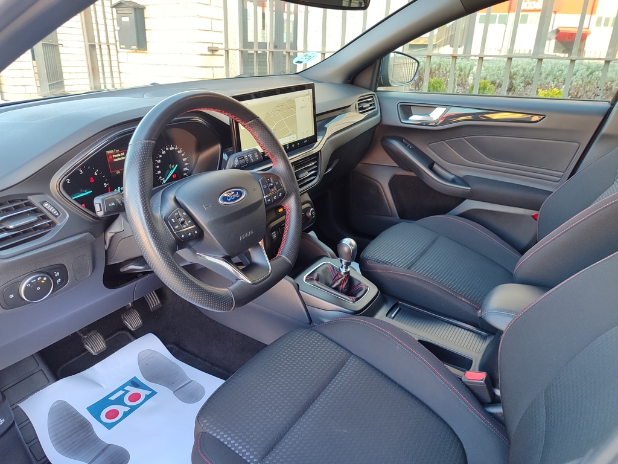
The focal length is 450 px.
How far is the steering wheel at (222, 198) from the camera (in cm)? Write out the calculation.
Edge pixels: (211, 91), (211, 311)
Actual size ~ 37.7 cm
Apparent size = 311 - 91 = 220 px
Distance = focal length * actual size / apparent size = 450 * 37.7 / 220 = 77.1 cm
